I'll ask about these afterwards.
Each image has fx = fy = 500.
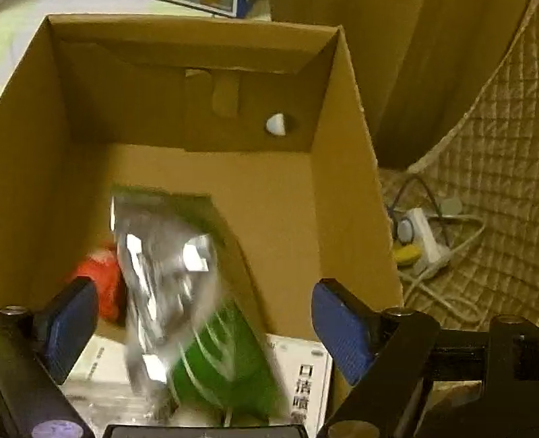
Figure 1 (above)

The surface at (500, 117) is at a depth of 71cm.
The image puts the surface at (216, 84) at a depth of 35cm.
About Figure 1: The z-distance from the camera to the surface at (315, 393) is 28cm.
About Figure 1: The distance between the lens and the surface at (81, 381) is 26cm.
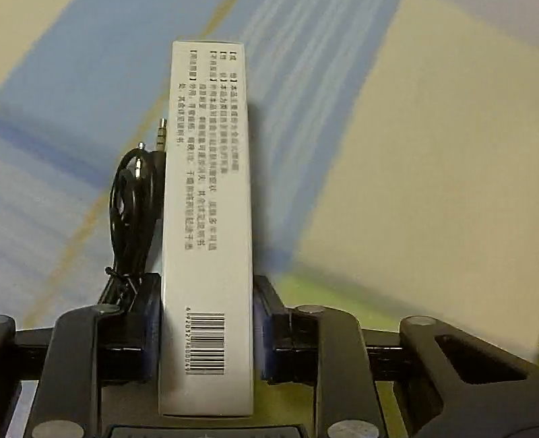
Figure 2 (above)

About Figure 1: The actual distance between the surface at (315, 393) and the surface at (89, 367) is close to 13cm.
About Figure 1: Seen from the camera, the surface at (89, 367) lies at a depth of 27cm.
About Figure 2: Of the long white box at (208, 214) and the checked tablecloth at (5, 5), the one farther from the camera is the checked tablecloth.
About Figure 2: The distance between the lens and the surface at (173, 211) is 13cm.
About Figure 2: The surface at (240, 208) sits 13cm from the camera.
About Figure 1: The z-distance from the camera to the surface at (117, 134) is 39cm.
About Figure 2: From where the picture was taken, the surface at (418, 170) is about 20cm away.
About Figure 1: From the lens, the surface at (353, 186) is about 29cm away.
